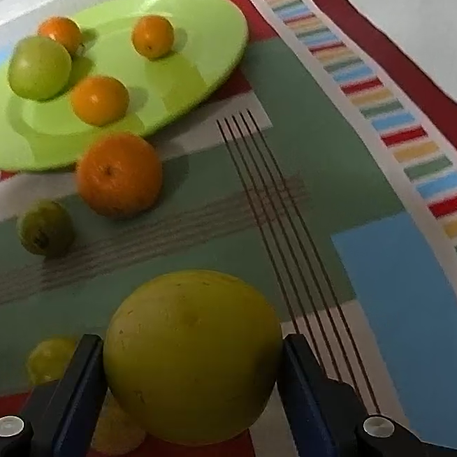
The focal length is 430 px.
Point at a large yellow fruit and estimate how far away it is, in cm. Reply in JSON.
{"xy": [190, 356], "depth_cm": 9.7}
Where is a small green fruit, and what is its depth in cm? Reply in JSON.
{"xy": [45, 226], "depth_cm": 20.0}
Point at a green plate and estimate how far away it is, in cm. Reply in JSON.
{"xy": [214, 27], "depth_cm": 28.7}
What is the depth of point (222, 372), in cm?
9.8
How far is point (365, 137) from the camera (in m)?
0.212
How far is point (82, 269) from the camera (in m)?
0.206
